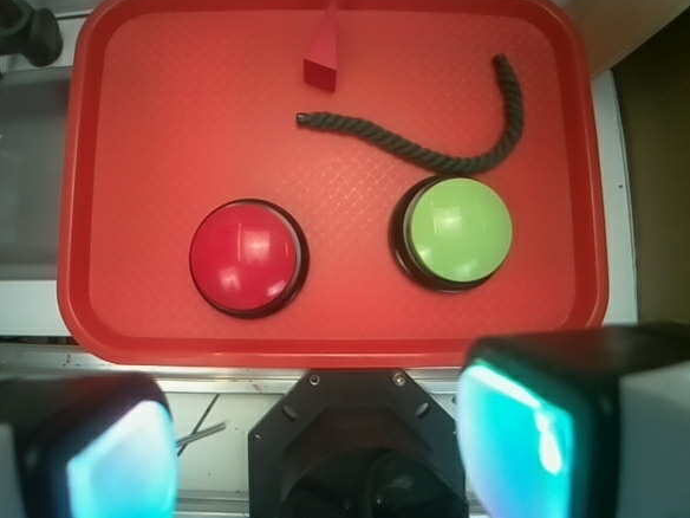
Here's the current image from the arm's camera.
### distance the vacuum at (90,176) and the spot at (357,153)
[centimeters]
can't see any vacuum

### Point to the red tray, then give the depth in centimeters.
(138,98), 29.3 cm

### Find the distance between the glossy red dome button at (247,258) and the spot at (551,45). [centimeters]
30.4 cm

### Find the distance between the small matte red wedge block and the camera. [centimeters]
28.0 cm

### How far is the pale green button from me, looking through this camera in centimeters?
26.6 cm

